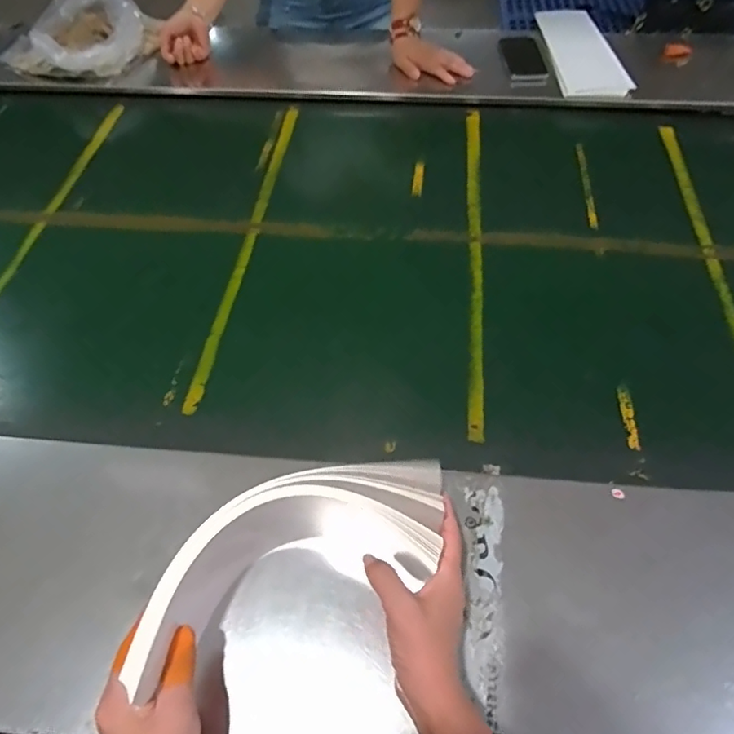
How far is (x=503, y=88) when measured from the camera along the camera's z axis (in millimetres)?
1044

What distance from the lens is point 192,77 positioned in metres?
1.174

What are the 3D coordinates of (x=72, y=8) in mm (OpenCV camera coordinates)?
(-626, -761, 1150)

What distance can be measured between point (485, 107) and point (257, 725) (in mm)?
1036

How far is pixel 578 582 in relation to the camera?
20.62 inches

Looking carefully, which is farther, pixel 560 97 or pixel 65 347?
pixel 560 97

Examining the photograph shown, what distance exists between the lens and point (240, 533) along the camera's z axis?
45.6 centimetres

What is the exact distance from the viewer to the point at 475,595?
1.666ft

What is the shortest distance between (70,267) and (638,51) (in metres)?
1.138

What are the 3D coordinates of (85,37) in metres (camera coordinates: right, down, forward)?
(-0.619, -0.722, 1.189)

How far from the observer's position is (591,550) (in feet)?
1.767

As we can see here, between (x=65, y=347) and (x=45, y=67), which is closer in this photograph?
(x=65, y=347)

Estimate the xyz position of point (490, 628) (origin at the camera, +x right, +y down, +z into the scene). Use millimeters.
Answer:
(113, 238, 494)

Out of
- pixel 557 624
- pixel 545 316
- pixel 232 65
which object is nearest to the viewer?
pixel 557 624

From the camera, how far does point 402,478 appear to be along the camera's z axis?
45.8cm

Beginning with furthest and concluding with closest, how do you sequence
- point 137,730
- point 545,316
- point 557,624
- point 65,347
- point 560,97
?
point 560,97 > point 545,316 > point 65,347 > point 557,624 > point 137,730

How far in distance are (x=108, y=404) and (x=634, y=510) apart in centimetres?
62.6

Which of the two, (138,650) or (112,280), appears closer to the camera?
(138,650)

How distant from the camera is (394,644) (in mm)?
394

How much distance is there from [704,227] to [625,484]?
49.8 cm

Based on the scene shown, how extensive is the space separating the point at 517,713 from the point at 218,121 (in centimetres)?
108.8

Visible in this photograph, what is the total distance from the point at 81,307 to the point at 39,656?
43.6 cm

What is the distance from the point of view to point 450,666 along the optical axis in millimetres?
391
